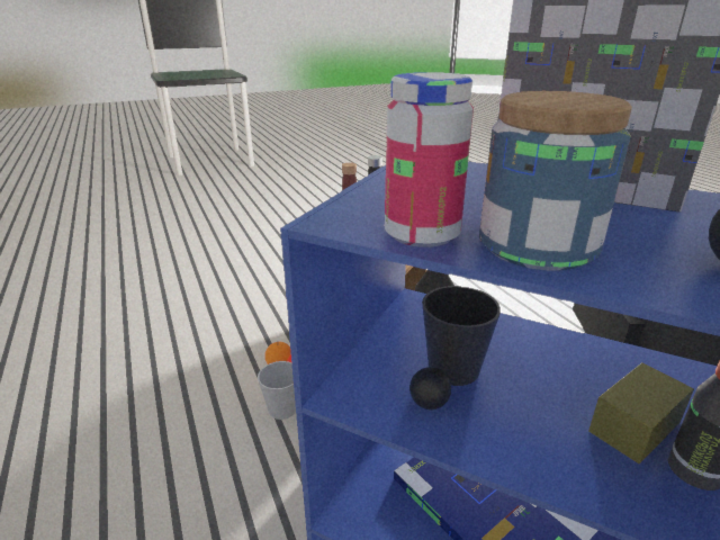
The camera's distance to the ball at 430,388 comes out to 47.0 centimetres.
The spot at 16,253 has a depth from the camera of 171.9 centimetres.
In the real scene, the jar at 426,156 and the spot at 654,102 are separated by 22.5 centimetres, point to point.
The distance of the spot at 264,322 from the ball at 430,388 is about 92.9 centimetres.
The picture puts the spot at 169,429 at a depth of 99.7 centimetres.
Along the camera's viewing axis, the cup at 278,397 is 97.9 centimetres out.
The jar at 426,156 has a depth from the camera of 33.5 centimetres.
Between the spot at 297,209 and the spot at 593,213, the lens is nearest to the spot at 593,213.
